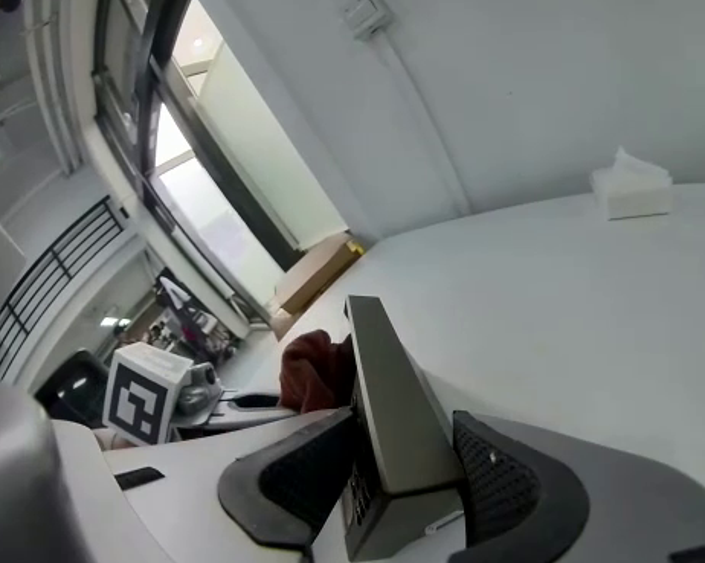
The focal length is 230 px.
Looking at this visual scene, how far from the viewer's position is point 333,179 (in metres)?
0.66

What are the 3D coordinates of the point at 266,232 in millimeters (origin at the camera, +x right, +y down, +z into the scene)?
(-617, -348, 1630)

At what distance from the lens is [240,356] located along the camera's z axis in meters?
3.52

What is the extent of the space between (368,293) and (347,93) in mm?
484

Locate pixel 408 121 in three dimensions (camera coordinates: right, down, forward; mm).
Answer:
(112, -365, 457)

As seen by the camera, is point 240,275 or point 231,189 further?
point 240,275

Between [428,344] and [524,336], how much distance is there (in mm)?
107

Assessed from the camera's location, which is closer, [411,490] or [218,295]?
[411,490]

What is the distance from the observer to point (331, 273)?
68.1 centimetres

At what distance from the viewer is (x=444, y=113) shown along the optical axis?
1.320ft

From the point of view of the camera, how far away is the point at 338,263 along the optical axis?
0.68m

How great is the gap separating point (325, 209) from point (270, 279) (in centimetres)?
201.9

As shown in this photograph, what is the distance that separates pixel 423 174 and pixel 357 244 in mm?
313

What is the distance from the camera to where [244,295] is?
124.68 inches

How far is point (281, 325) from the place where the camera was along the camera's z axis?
77.2 centimetres

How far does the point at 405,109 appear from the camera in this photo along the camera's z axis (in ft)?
1.45

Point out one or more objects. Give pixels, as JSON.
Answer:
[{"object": "red cloth", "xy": [310, 366]}, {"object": "white tissue wad", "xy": [632, 188]}]

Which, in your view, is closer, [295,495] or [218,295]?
[295,495]
